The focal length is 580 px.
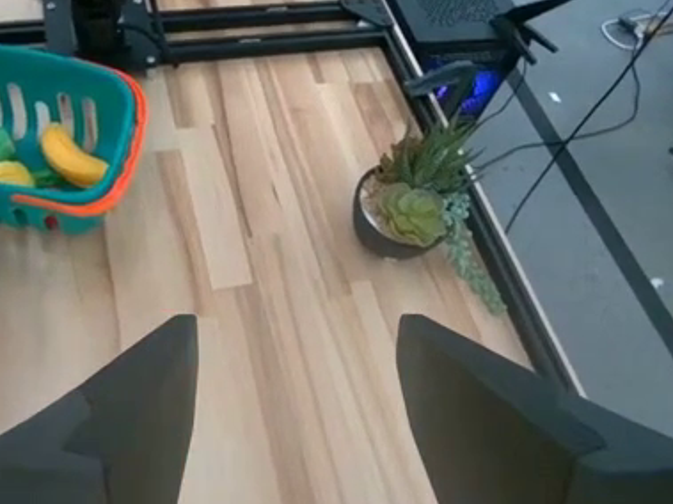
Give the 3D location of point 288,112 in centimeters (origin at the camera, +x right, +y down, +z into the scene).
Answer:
(-5.9, -16.9, 69.4)

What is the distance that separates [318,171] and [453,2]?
0.679 meters

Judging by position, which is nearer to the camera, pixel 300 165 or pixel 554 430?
pixel 554 430

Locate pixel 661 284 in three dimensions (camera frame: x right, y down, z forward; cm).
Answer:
(97.3, 9.7, 190.5)

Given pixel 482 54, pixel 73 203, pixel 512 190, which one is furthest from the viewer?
pixel 512 190

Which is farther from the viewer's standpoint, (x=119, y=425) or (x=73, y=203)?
(x=73, y=203)

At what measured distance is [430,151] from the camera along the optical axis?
57.6 centimetres

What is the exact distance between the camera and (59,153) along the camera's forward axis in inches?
19.87

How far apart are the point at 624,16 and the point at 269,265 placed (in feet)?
8.411

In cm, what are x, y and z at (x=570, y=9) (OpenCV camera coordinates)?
(96.2, -101.1, 252.5)

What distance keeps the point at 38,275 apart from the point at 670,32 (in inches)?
111.26

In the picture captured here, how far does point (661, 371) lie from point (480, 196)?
135.7 cm

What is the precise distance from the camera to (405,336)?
0.352ft

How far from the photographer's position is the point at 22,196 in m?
0.467

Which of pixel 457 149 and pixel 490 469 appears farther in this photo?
pixel 457 149

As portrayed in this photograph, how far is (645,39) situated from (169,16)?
7.516ft

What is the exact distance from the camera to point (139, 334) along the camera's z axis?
1.700 feet

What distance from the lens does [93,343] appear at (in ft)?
1.645

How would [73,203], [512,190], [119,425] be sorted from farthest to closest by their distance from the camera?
[512,190]
[73,203]
[119,425]

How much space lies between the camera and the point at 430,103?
0.730 meters

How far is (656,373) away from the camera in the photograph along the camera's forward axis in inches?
68.55

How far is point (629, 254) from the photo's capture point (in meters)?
1.930

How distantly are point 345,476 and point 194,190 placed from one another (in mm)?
321
